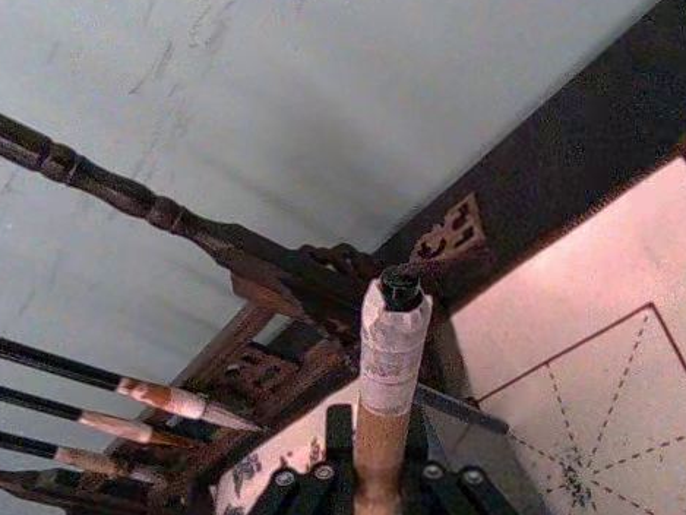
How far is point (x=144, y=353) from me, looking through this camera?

49.2 cm

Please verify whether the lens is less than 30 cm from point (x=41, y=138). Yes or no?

yes

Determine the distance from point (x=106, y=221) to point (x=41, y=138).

18.7 cm

